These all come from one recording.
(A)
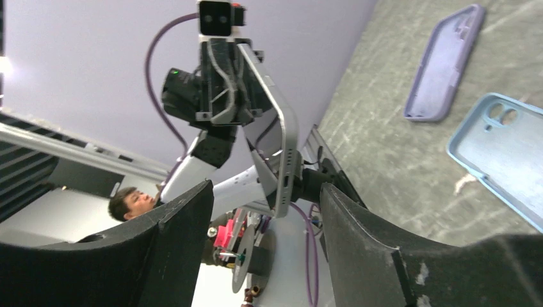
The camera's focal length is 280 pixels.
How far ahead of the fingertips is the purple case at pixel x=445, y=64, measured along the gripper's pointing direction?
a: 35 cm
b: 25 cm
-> b
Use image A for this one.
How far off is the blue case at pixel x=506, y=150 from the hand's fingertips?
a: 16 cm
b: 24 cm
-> b
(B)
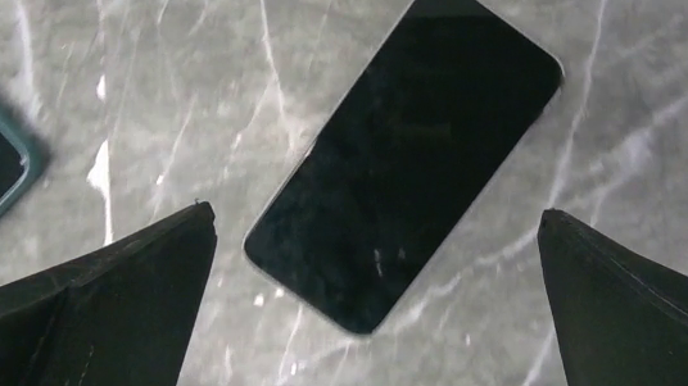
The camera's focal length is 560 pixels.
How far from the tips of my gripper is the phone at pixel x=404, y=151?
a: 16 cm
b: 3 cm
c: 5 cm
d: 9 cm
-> d
